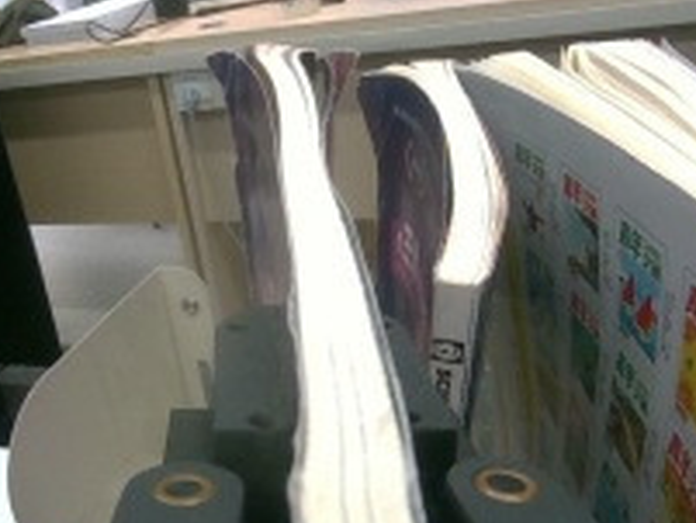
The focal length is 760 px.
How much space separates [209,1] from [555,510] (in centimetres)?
203.8

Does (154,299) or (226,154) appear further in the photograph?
(226,154)

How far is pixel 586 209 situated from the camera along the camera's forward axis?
0.668 feet

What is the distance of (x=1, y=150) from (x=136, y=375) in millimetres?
1254

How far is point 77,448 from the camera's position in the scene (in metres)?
0.299

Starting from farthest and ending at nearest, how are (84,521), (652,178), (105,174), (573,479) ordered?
(105,174) → (84,521) → (573,479) → (652,178)

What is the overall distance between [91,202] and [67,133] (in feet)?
0.566

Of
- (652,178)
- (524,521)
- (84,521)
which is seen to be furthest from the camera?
(84,521)

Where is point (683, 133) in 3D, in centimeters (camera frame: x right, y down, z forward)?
(7.4, -2.8, 18.5)

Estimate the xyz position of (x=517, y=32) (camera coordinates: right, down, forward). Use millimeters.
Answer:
(284, -391, 1386)

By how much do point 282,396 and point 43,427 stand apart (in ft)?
0.749

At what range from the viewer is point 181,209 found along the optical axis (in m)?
1.697

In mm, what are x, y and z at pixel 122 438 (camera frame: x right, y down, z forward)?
(-104, 81, 332)

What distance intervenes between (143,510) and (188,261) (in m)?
1.732

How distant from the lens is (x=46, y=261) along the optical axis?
237.3cm

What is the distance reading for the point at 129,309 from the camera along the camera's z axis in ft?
1.100

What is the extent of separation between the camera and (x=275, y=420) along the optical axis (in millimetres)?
78

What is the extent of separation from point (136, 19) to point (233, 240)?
1.839ft

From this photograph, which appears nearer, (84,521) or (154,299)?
(84,521)

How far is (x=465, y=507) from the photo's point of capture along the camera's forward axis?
0.226ft

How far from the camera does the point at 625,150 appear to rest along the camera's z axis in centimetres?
17.7

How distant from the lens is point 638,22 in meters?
1.345

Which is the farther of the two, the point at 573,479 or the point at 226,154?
the point at 226,154
